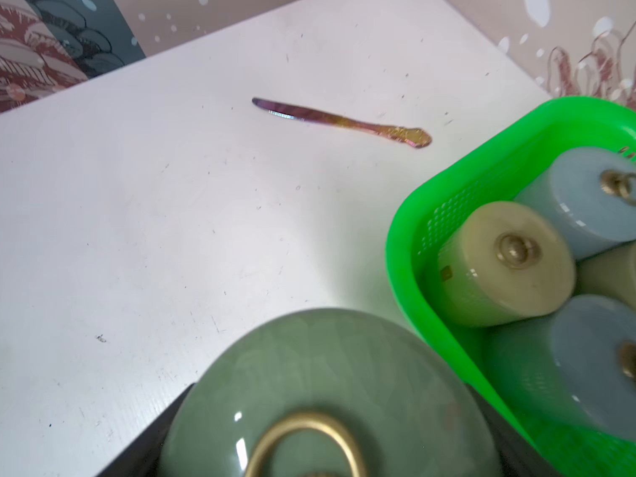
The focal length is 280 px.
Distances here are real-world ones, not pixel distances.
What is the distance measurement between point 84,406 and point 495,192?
0.41m

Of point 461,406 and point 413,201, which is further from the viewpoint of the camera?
point 413,201

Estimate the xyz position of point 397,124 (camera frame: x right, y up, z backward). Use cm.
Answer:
(10.1, 13.4, -35.3)

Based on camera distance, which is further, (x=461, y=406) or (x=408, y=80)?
(x=408, y=80)

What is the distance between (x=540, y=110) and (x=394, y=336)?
26.9 cm

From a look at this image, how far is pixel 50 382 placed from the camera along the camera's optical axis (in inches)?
10.06

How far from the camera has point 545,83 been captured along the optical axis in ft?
1.32

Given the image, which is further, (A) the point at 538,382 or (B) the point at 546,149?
(B) the point at 546,149

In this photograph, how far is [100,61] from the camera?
16.71 inches

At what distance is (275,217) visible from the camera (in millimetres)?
308

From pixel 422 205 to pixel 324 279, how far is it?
122 millimetres

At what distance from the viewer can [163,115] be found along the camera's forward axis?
0.36 m

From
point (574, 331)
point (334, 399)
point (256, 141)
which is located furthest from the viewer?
point (256, 141)

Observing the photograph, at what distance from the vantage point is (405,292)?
181 millimetres

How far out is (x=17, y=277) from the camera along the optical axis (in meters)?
0.29

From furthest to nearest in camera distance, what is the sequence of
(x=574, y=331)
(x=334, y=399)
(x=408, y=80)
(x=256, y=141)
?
(x=408, y=80), (x=256, y=141), (x=574, y=331), (x=334, y=399)

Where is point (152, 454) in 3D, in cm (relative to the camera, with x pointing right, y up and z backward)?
(-3.6, -4.4, -6.4)

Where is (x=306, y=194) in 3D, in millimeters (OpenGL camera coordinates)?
(-12, 47, -318)

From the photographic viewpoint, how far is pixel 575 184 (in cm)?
21.2

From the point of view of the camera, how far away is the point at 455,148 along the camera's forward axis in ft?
1.11

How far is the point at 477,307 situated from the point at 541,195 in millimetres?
109

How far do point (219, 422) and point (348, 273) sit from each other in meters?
0.23

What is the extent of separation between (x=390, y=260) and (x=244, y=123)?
26.0 centimetres
